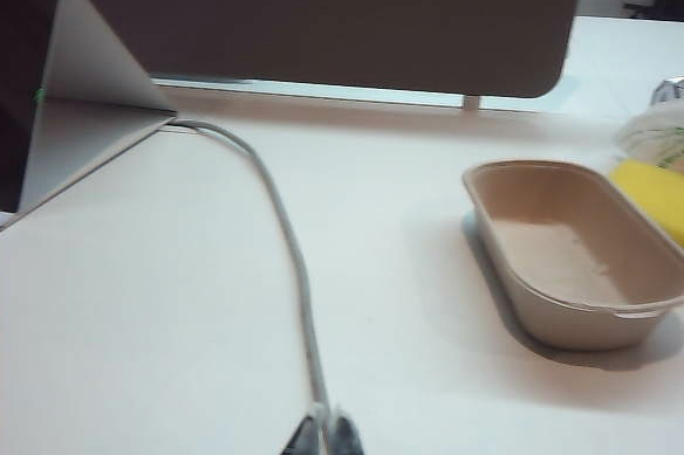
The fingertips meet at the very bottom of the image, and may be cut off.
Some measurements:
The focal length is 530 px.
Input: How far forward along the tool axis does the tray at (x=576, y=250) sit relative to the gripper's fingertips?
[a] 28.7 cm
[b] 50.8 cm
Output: a
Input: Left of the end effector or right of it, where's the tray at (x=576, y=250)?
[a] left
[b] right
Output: b
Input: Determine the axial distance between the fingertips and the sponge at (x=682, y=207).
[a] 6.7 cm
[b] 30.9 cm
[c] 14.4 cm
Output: b
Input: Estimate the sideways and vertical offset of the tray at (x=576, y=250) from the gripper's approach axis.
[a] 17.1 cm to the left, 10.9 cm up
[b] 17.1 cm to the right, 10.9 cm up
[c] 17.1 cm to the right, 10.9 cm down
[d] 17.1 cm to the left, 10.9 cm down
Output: c
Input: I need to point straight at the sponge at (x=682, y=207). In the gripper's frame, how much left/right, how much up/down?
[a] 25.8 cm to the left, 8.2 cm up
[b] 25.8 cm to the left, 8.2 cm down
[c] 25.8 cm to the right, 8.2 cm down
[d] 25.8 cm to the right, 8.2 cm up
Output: c
